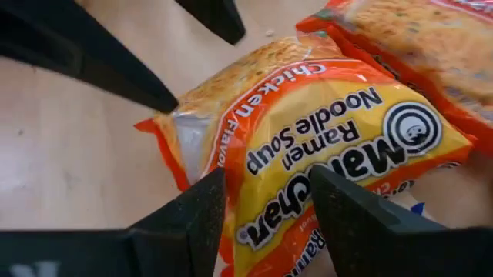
How far in the gripper's pointing direction does the packet near [300, 108] lie beyond the fingertips? Around 0.5 centimeters.
Should the end effector go left or right so it's aligned with the packet near [300, 108]? Right.
Teleop question: on the wrist feed, do I drive up or down to aim at the packet near [300, 108]? Up.
